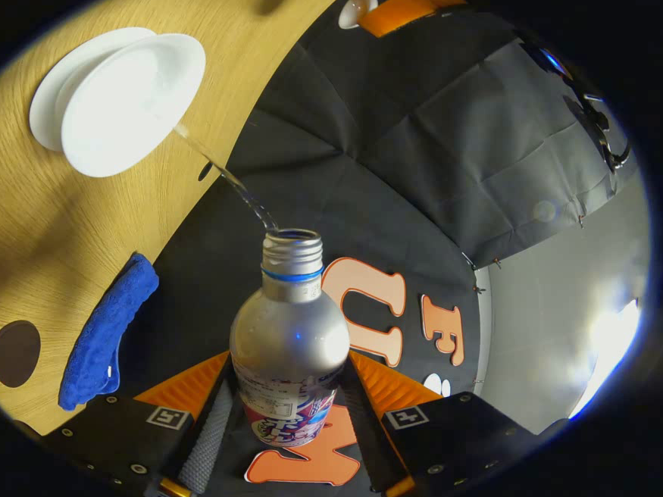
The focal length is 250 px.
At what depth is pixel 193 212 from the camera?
511 millimetres

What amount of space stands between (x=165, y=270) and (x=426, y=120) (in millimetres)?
978

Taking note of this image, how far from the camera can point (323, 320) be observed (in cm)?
9.9

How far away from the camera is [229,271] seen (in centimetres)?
48.8

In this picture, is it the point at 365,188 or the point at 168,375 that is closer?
the point at 168,375

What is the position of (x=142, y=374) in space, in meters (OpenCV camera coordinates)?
(-0.338, 0.277, 0.295)

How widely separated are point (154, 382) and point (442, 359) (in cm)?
91.0

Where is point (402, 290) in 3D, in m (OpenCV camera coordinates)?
(0.233, 0.151, 0.755)

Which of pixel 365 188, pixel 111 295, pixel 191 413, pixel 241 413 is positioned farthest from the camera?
pixel 365 188

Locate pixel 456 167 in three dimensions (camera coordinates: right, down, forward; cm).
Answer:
(51.5, -35.8, 83.6)

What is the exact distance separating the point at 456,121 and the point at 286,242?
1014 millimetres

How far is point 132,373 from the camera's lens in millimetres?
285

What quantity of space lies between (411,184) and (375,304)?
21.72 inches

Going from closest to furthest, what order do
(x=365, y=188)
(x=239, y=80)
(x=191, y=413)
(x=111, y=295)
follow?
1. (x=191, y=413)
2. (x=111, y=295)
3. (x=239, y=80)
4. (x=365, y=188)

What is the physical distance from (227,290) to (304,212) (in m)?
0.327

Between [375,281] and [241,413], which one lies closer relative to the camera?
[241,413]

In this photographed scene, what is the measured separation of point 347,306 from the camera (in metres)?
0.588

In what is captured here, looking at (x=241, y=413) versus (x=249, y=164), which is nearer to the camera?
(x=241, y=413)

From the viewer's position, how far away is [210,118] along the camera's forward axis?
300 mm

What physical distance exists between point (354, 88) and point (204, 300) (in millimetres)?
803

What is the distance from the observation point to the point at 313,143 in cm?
74.6

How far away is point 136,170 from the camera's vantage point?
0.181 metres

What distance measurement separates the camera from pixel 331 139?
0.752 m
